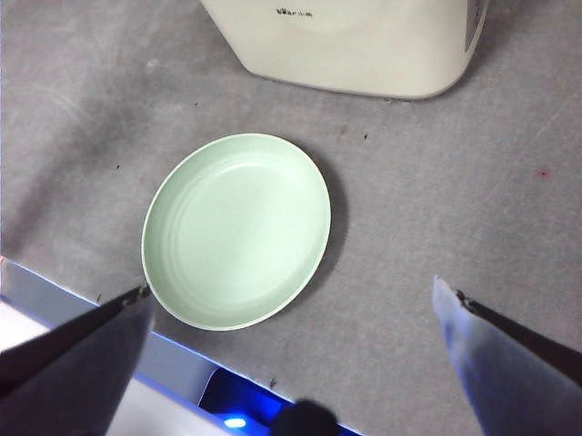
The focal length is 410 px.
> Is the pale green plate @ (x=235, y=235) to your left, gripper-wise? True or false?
true
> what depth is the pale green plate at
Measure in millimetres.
411
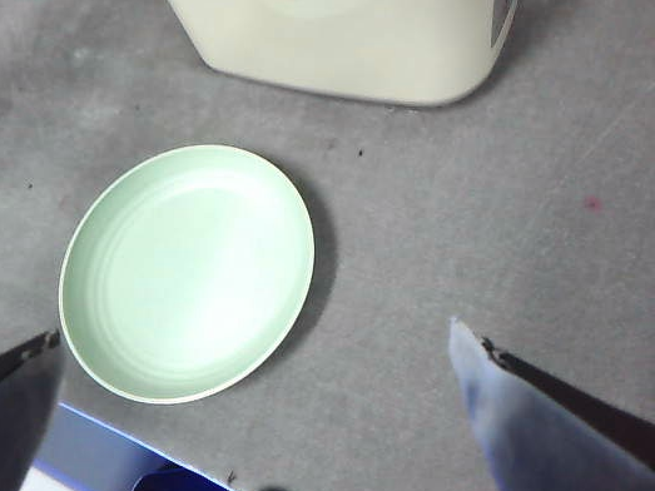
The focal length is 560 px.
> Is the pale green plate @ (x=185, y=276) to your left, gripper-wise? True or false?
true
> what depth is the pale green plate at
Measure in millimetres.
425
